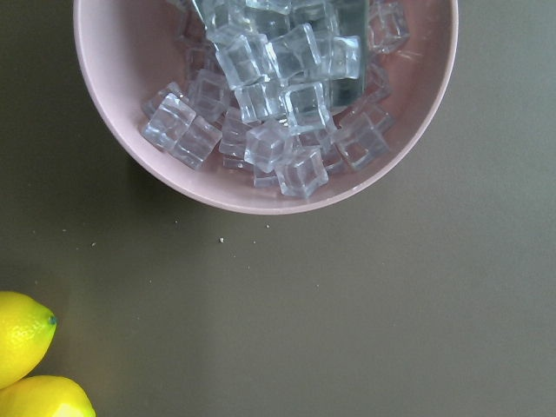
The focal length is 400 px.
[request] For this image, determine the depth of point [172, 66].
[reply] 28.2 cm.
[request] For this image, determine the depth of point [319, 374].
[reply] 32.8 cm.
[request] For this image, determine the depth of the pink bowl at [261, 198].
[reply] 24.1 cm.
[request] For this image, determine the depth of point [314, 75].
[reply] 22.1 cm.
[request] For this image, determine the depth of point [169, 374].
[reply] 32.4 cm.
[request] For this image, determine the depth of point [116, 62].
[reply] 23.4 cm.
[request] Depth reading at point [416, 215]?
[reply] 32.0 cm.
